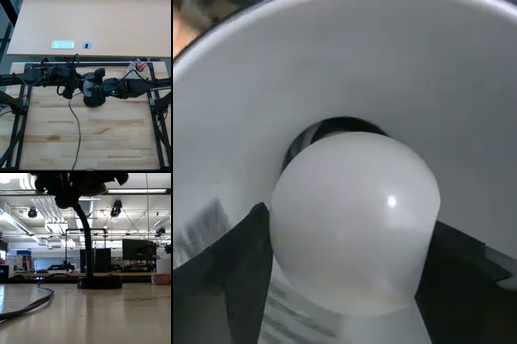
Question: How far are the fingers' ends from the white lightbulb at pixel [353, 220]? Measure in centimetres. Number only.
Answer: 2.8

